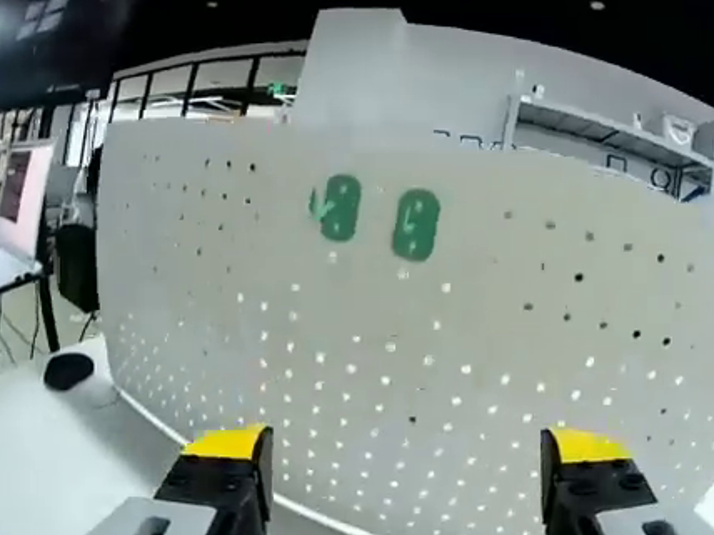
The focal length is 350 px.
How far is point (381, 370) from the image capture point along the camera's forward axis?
23.5 cm

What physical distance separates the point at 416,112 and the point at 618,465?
2.751 meters

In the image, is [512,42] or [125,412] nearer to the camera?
[125,412]

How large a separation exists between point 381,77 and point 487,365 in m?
2.782

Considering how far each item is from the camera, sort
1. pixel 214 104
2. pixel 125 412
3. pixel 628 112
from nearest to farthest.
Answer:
pixel 125 412
pixel 628 112
pixel 214 104

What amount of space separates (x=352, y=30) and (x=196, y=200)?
2.944 metres

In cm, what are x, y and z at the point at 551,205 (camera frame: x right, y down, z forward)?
(10.9, -3.5, 17.6)

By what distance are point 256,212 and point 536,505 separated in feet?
1.048

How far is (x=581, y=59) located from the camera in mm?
1962

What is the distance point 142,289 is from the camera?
0.330 meters

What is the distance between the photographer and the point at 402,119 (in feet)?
8.290

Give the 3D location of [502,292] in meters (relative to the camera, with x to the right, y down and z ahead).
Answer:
(0.086, 0.015, 0.195)

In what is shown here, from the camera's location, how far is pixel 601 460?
0.070 meters

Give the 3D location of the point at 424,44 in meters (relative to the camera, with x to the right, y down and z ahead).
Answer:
(0.487, -1.789, 2.371)

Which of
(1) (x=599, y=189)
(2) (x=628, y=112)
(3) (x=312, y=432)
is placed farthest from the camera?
(2) (x=628, y=112)

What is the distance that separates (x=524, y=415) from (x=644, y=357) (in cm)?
9.1

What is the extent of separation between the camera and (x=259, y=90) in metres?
3.530

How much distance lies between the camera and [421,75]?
2426mm

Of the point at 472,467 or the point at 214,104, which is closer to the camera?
the point at 472,467

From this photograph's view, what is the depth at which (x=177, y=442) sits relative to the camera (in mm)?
363

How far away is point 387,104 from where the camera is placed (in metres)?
2.538

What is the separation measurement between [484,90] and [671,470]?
8.871 feet

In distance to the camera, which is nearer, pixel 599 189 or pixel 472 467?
pixel 599 189
